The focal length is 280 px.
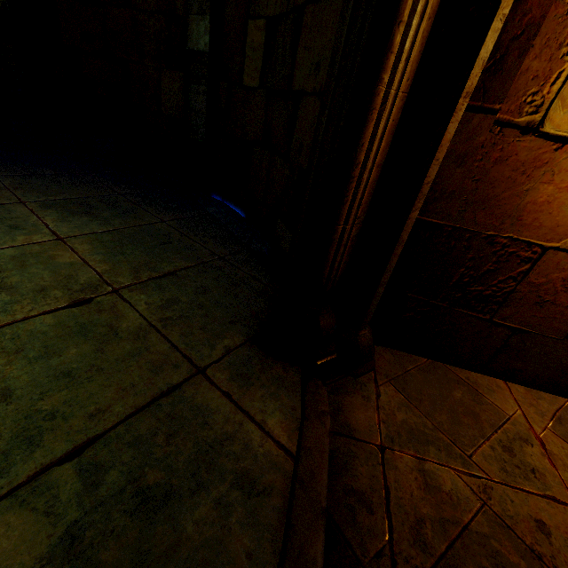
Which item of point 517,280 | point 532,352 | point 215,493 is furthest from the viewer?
point 532,352

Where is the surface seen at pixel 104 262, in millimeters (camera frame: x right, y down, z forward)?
(-1686, -204, 2664)

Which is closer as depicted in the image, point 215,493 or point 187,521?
point 187,521

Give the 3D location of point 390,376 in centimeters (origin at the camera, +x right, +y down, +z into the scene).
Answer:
(83, 72, 221)

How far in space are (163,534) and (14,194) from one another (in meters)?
4.26

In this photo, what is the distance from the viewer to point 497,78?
1513mm

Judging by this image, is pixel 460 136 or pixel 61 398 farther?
pixel 460 136

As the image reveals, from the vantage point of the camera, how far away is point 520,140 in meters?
1.61

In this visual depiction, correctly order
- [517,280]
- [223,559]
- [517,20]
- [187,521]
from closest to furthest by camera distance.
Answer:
[223,559] → [187,521] → [517,20] → [517,280]

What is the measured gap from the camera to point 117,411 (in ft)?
5.01

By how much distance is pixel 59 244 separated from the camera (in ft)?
9.09

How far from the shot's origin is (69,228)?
121 inches

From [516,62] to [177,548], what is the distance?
2740 mm

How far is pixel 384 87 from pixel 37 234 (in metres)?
3.34

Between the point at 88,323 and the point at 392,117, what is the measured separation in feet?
7.57

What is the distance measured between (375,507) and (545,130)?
2.21 m

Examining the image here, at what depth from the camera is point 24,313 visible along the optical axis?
6.46 ft

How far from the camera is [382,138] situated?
1.47 m

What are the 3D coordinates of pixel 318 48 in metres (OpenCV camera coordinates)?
(0.28, -1.94, 2.34)

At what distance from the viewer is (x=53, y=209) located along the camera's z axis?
11.1 feet

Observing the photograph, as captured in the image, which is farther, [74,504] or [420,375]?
[420,375]

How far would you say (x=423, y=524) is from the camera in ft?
4.62

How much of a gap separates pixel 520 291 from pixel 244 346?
6.62 ft
